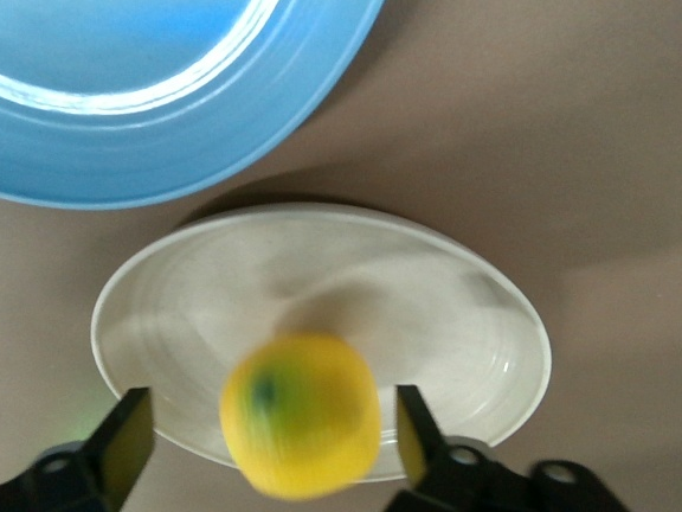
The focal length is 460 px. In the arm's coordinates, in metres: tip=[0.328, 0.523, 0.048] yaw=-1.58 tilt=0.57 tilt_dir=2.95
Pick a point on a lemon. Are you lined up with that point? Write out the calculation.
Lemon: at (301, 416)
Spot straight below the gripper: (276, 390)
Gap right in the image ≈ 0.010 m
Gap up in the image ≈ -0.005 m
Image right, in the arm's axes = (cos(yaw), sin(yaw)) = (cos(-1.58), sin(-1.58)) = (-0.009, -1.000)
Image up, in the arm's axes = (-sin(yaw), cos(yaw)) = (1.000, -0.009)
Move = gap right × image right + gap up × image up = 0.010 × (-0.009, -1.000) + (-0.005) × (1.000, -0.009) = (-0.005, -0.010) m
Target = tip + move = (0.328, 0.523) + (-0.005, -0.010) = (0.323, 0.513) m
Length of the move = √((-0.005)² + (-0.010)²) = 0.011 m
Lined up (within 0.02 m)? 0.011 < 0.02, so yes
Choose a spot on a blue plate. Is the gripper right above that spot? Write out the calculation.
Blue plate: at (150, 62)
Spot straight below the gripper: (276, 390)
Gap right in the image ≈ -0.035 m
Gap up in the image ≈ 0.106 m
Image right, in the arm's axes = (cos(yaw), sin(yaw)) = (cos(-1.58), sin(-1.58)) = (-0.009, -1.000)
Image up, in the arm's axes = (-sin(yaw), cos(yaw)) = (1.000, -0.009)
Move = gap right × image right + gap up × image up = -0.035 × (-0.009, -1.000) + 0.106 × (1.000, -0.009) = (0.106, 0.034) m
Target = tip + move = (0.328, 0.523) + (0.106, 0.034) = (0.434, 0.557) m
Length of the move = √(0.106² + 0.034²) = 0.111 m
Lined up (within 0.02 m)? 0.111 ≥ 0.02, so no
